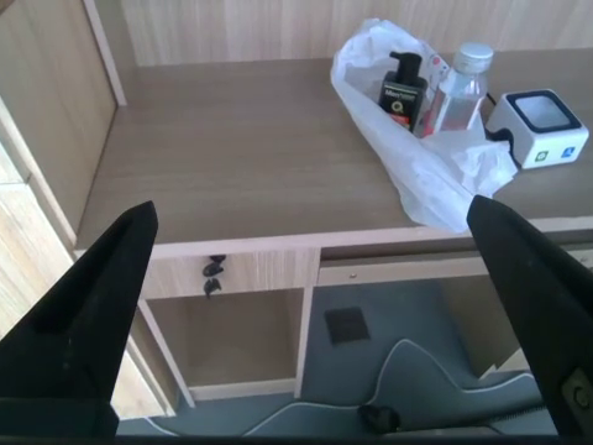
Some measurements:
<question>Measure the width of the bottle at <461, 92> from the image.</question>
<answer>About 4.9 cm.</answer>
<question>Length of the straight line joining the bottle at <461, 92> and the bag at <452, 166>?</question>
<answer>About 8.3 cm.</answer>
